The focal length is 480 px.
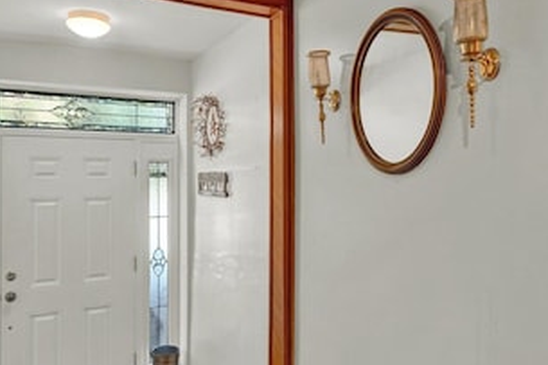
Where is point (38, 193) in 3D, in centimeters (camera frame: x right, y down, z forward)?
(-167, 7, 336)

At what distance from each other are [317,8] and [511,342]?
144cm

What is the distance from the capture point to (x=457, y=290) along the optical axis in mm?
1336

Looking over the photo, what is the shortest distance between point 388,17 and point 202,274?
2.40m

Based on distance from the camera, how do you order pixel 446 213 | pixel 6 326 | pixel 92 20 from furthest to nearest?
1. pixel 6 326
2. pixel 92 20
3. pixel 446 213

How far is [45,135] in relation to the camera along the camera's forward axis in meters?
3.37

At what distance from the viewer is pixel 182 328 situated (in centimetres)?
376

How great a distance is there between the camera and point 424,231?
4.72 feet

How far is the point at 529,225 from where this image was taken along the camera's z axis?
114cm

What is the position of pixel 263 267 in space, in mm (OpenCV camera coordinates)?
(-60, 457, 2603)

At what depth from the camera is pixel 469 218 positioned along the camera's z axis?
4.22 feet

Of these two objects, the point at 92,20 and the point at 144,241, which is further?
the point at 144,241

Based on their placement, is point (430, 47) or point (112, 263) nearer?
point (430, 47)

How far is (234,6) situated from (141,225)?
7.03 ft

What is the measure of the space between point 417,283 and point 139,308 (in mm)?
2768

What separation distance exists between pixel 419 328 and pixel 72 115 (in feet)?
9.71

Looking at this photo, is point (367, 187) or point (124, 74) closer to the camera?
point (367, 187)

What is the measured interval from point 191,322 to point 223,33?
2.12m

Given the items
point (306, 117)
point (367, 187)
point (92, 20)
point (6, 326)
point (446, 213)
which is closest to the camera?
point (446, 213)

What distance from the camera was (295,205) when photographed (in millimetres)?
2152

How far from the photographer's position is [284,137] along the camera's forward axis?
2.14 metres

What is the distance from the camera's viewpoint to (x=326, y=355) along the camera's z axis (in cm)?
195

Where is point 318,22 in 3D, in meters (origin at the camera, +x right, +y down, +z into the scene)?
(0.19, -0.67, 1.97)
